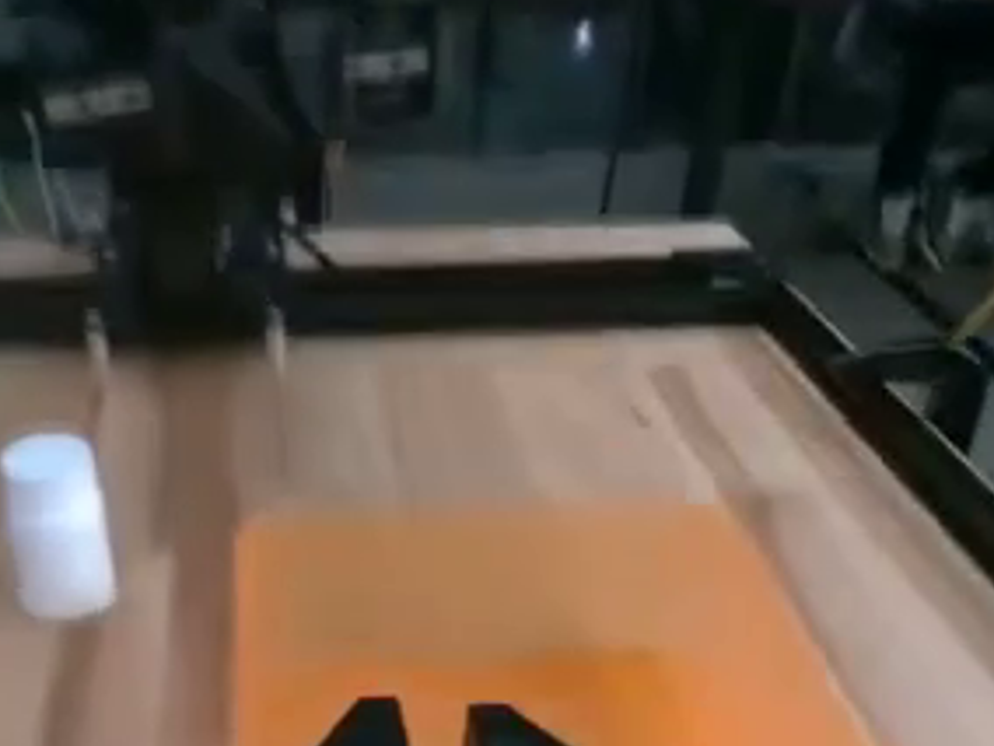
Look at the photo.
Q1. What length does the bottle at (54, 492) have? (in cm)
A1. 7.6 centimetres

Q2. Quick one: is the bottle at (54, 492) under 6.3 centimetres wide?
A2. yes

